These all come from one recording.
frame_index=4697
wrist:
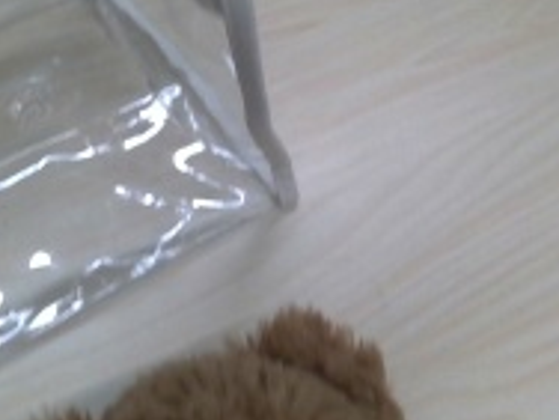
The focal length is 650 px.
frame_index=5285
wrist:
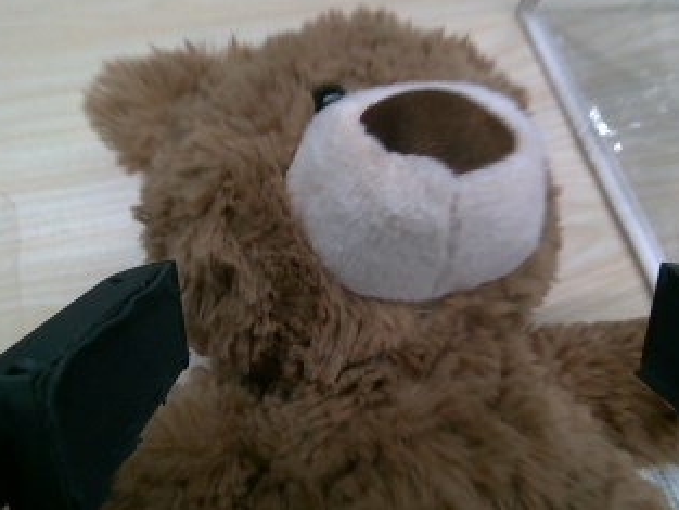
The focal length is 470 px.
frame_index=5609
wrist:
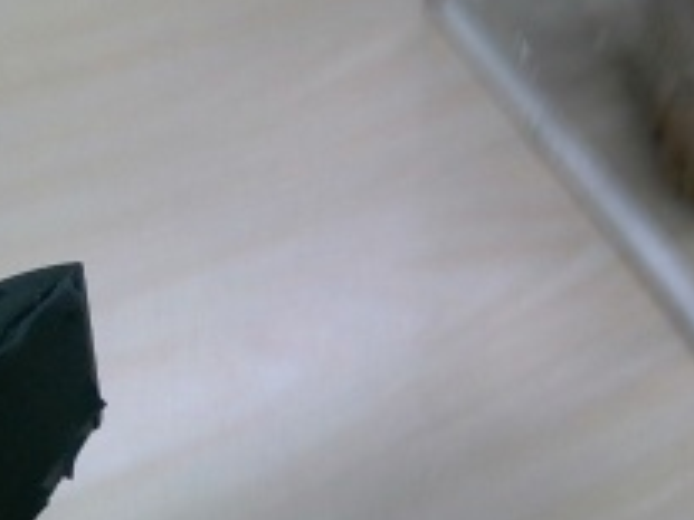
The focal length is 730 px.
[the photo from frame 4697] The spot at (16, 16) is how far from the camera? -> 15.3 inches
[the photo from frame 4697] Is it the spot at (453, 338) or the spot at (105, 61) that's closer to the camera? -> the spot at (453, 338)
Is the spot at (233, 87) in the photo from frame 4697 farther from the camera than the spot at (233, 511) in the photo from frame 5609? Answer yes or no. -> yes
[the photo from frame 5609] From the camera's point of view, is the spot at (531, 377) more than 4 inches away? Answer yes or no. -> yes
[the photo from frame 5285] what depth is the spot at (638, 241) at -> 9.0 inches
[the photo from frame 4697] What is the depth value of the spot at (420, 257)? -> 13.1 inches
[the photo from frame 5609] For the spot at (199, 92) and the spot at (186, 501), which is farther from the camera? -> the spot at (199, 92)
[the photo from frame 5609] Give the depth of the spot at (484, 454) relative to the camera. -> 8.5 inches
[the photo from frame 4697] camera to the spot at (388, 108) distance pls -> 14.9 inches
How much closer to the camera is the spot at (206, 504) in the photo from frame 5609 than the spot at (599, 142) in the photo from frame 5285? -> 1.4 inches
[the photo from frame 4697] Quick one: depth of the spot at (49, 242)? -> 12.5 inches
